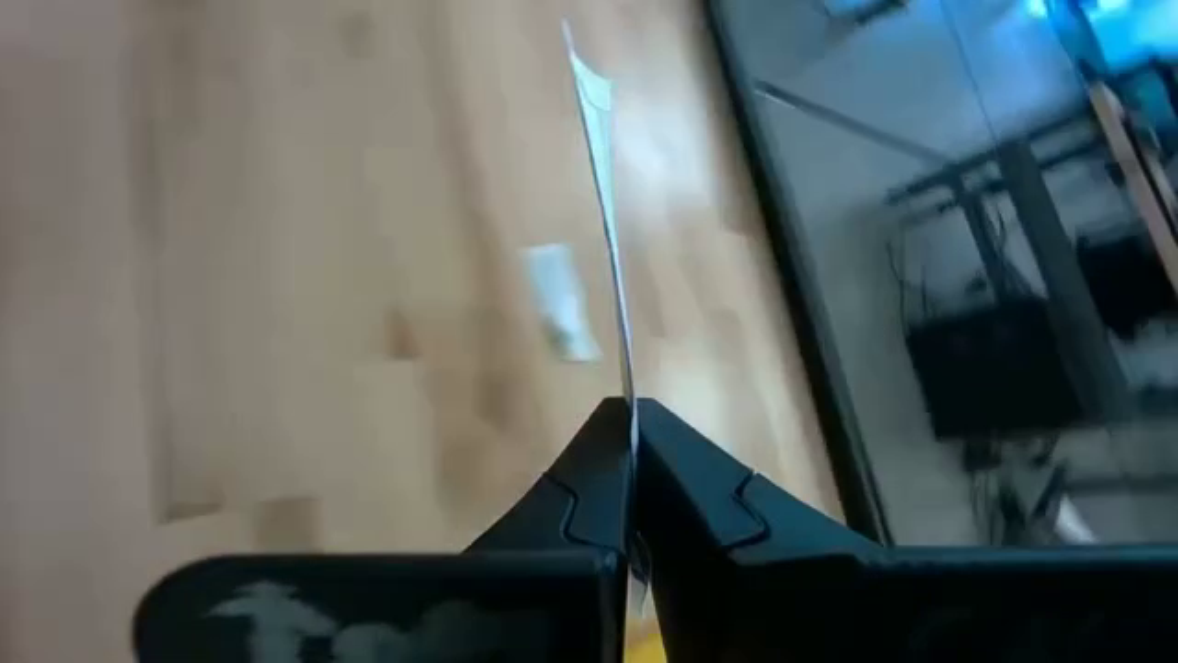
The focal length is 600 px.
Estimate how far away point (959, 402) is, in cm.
240.7
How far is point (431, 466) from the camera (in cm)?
23.2
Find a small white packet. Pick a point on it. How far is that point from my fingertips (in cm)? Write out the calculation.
Where the fingertips would meet: pixel (645, 433), depth ~ 10.9 cm
Small white packet: pixel (558, 291), depth ~ 29.6 cm
Ahead = object depth - fingertip depth = 29.6 - 10.9 = 18.7 cm
Right of the fingertips ~ -2.4 cm
Down from the fingertips ~ -3.7 cm
Distance = sqrt(ahead**2 + right**2 + down**2) = sqrt(18.7**2 + (-2.4)**2 + (-3.7)**2) = 19.2 cm
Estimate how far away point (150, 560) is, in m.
0.172
